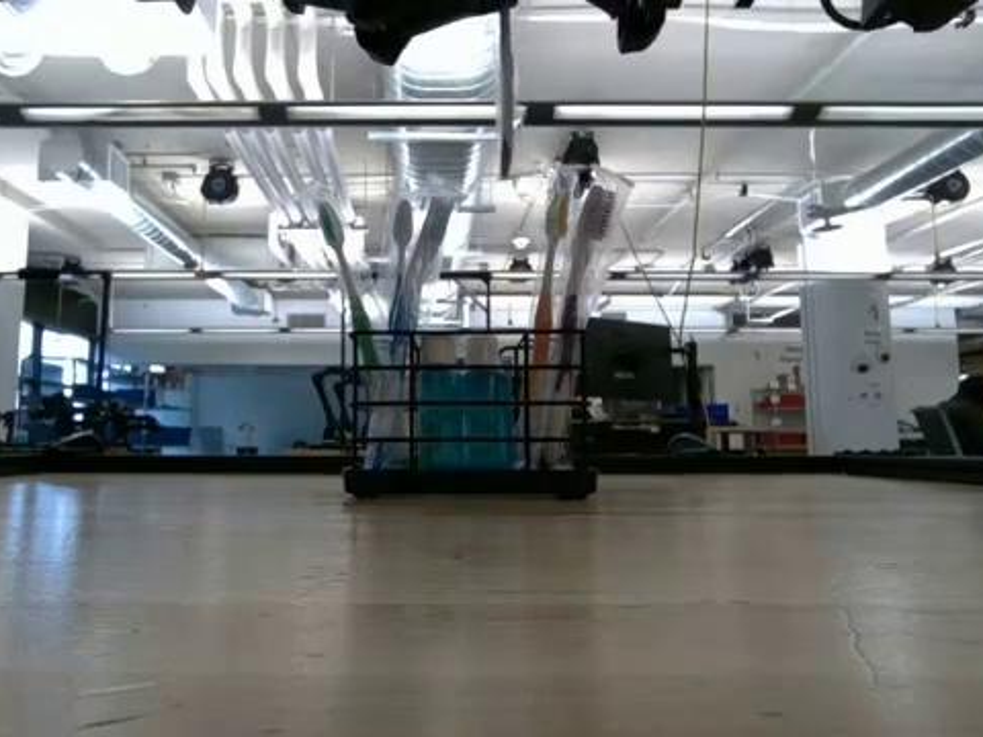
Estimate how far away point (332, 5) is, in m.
0.416
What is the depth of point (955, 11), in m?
0.378
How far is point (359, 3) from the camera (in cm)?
43.2
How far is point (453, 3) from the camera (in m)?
0.416
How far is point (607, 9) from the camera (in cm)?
41.8
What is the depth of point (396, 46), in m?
0.475
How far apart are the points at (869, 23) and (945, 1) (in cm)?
4.4
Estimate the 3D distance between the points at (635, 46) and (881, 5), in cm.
14.7
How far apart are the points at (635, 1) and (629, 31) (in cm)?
2.8
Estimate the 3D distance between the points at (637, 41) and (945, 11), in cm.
16.9
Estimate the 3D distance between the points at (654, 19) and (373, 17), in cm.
18.5
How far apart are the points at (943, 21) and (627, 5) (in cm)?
18.6
